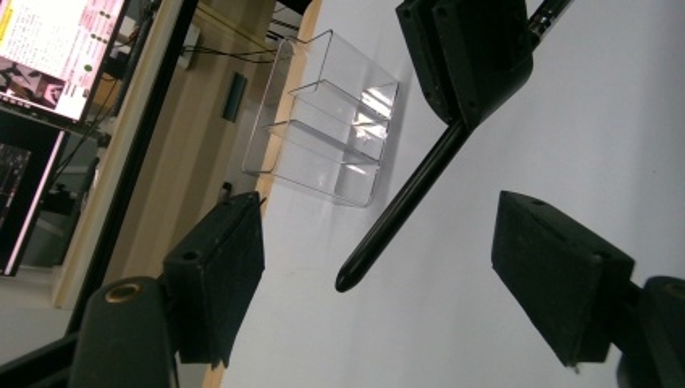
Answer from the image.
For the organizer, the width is eleven centimetres.
